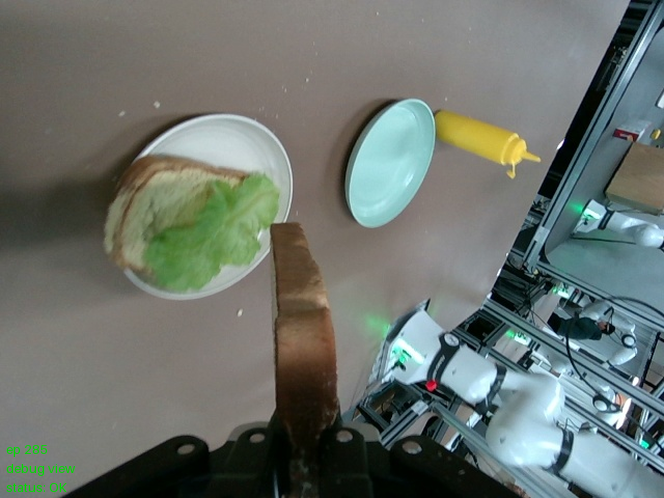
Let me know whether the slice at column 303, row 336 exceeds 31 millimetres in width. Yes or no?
no
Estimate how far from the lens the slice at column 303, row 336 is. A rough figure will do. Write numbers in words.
one hundred fifteen millimetres
